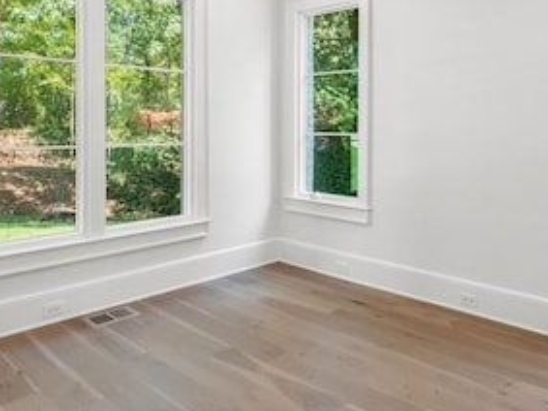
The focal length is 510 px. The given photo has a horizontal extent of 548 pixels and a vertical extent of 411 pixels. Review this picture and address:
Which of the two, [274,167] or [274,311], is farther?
[274,167]

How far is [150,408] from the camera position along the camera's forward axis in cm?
262

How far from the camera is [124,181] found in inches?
161

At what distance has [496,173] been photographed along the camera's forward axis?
334cm

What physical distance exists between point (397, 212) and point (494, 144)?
0.95 meters

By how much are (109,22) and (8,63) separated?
0.76 metres

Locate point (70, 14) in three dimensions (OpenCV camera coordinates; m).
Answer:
(-1.42, -1.36, 3.60)

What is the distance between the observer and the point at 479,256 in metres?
3.51

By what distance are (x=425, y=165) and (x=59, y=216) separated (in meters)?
2.64

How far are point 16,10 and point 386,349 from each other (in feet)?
10.4

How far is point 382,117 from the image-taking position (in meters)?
4.00

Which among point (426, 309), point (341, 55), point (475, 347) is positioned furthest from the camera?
point (341, 55)

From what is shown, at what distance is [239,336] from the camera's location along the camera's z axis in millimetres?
3363

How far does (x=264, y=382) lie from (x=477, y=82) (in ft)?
7.63

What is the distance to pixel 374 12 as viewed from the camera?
154 inches

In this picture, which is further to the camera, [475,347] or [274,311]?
[274,311]

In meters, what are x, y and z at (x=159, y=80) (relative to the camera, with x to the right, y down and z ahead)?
(-0.91, -1.04, 4.18)

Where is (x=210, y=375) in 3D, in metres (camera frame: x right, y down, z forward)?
(-0.31, 0.86, 2.90)

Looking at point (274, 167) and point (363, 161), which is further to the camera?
point (274, 167)

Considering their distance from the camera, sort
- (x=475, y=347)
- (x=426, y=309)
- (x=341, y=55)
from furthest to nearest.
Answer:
(x=341, y=55) > (x=426, y=309) > (x=475, y=347)

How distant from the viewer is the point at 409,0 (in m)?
3.67

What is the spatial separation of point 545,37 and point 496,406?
214cm

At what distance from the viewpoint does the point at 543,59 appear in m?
3.00
